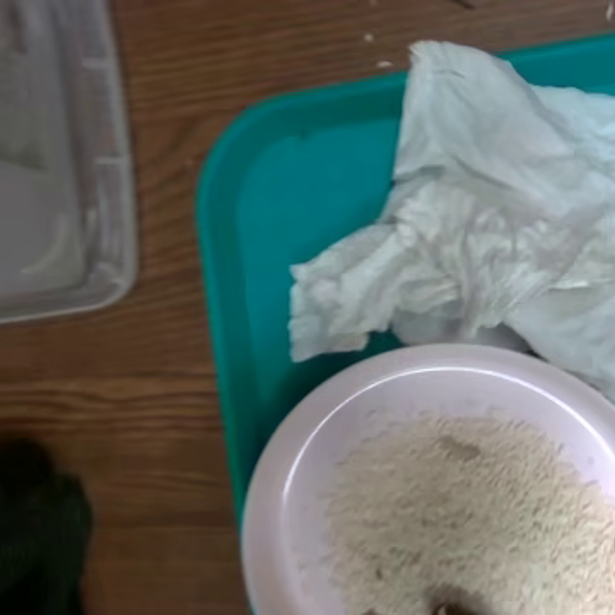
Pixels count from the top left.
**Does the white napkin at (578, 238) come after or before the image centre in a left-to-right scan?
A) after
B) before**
A

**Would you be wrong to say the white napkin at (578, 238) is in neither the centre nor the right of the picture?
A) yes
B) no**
A

